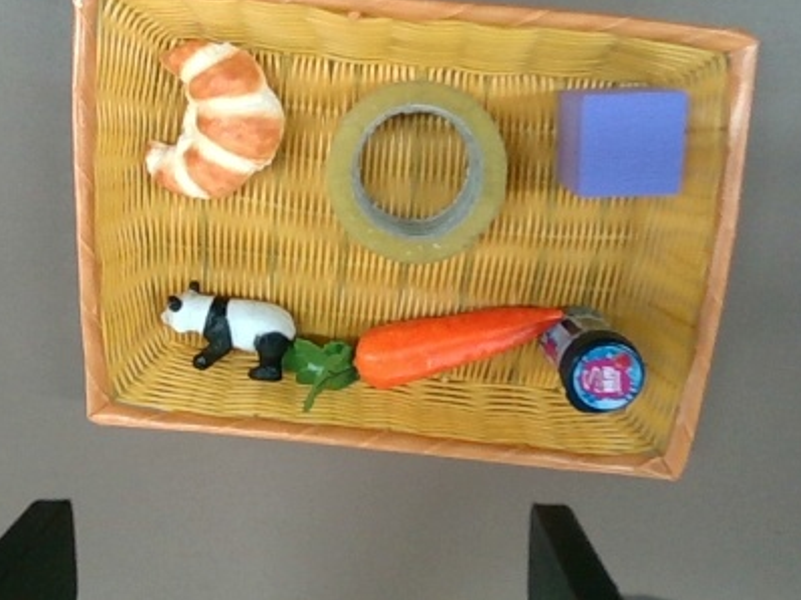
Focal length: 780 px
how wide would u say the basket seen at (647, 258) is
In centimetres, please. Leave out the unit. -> 27.8
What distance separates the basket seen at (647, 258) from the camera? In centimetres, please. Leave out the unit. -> 52.3
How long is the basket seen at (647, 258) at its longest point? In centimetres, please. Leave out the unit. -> 39.6
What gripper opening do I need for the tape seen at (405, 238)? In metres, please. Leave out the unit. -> 0.109
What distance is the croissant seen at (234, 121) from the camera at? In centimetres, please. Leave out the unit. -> 47.1
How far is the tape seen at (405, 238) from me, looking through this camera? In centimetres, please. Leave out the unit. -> 48.7
